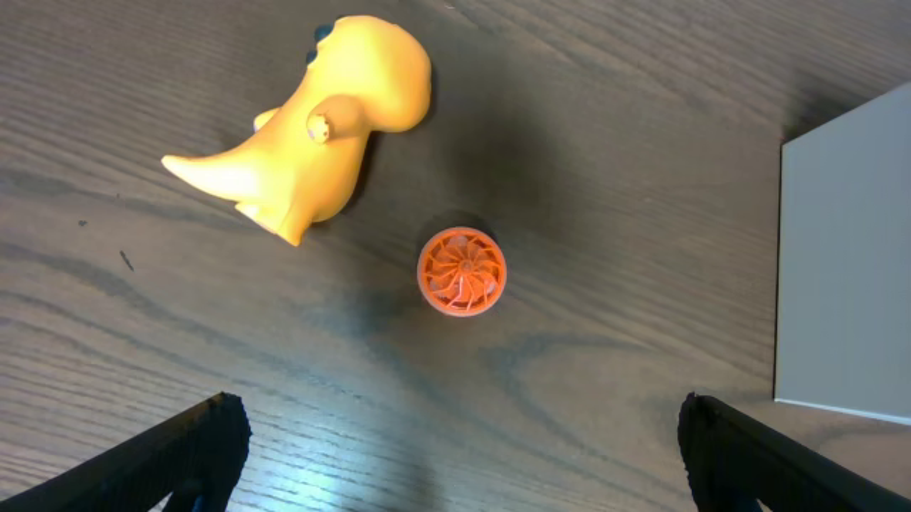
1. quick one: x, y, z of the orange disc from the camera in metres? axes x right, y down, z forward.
(0.002, 0.003, 0.261)
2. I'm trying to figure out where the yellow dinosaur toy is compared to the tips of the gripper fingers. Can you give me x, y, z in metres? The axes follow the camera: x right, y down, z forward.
(-0.083, -0.075, 0.129)
